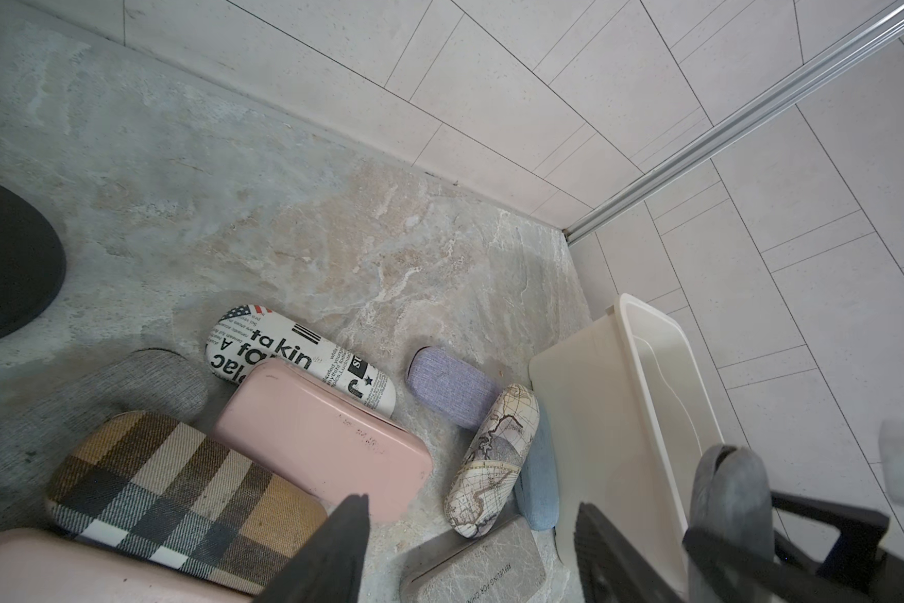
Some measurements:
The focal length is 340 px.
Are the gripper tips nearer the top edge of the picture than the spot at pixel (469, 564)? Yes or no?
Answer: yes
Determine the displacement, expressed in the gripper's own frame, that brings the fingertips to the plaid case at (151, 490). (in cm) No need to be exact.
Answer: left: 17 / down: 8 / forward: 6
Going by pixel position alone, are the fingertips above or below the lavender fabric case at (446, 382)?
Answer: below
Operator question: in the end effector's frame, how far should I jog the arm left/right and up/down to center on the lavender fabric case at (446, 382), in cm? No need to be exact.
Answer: left: 3 / down: 15
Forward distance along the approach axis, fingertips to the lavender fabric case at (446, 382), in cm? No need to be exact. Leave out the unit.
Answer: 24
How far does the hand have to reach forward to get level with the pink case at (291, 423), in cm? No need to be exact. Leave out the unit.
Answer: 13
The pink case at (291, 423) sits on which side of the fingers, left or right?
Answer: left
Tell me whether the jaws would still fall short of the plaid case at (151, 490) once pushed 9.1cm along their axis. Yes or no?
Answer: no
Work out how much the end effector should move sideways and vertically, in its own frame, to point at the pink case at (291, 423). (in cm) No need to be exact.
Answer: left: 13 / down: 9
